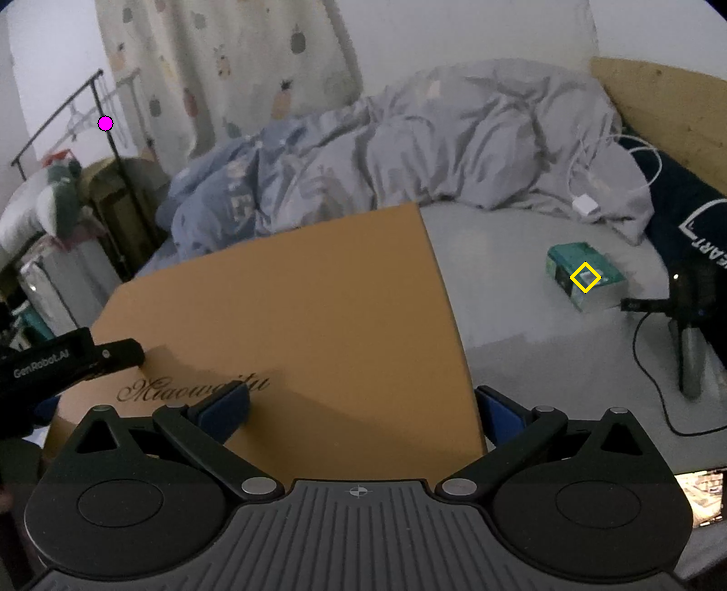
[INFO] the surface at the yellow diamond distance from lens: 0.442 metres
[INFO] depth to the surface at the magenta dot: 1.063 metres
